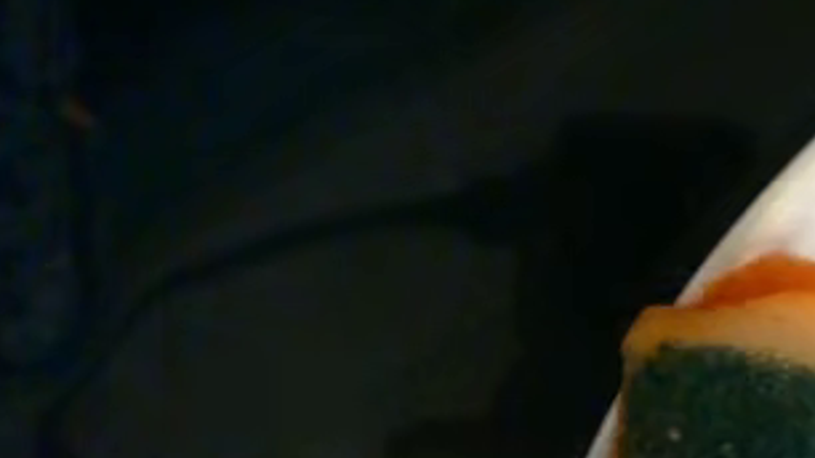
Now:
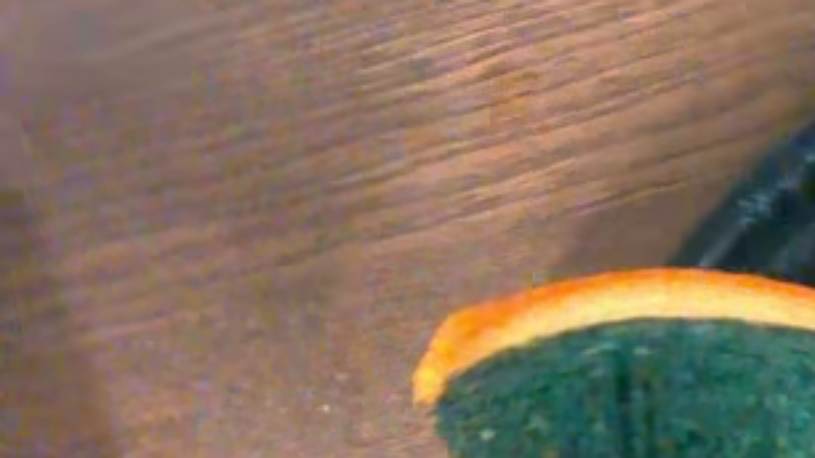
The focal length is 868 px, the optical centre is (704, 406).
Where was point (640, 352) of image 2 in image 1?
moved
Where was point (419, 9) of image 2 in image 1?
out of view
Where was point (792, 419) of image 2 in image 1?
moved
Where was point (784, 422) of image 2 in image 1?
moved
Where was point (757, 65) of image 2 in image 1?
out of view
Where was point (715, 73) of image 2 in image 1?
out of view
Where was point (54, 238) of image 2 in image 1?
out of view
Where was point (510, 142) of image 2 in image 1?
out of view
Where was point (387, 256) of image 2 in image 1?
out of view
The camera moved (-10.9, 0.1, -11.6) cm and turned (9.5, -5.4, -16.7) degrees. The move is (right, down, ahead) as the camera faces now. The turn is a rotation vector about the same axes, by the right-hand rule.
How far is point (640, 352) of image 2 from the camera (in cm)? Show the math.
In image 1: it moved, so can't triangulate
Depth by eye: about 7.6 cm
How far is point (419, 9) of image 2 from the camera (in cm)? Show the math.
In image 1: out of view, so can't triangulate
Depth by eye: about 21.7 cm
